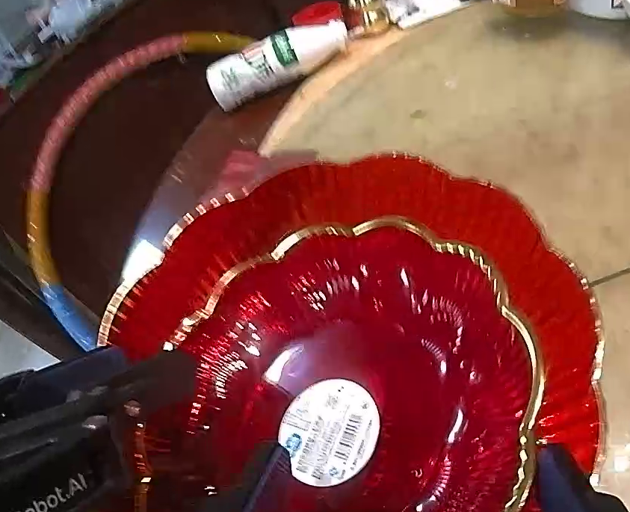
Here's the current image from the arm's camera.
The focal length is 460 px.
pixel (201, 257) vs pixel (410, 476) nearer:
Pixel (410, 476).
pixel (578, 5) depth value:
13.0 inches.
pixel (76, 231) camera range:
38.5 inches.
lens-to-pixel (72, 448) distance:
3.6 inches.
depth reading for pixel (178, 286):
8.3 inches.
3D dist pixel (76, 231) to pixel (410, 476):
40.7 inches.
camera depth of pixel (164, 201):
16.0 inches.
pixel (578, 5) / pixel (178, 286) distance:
16.0 inches.
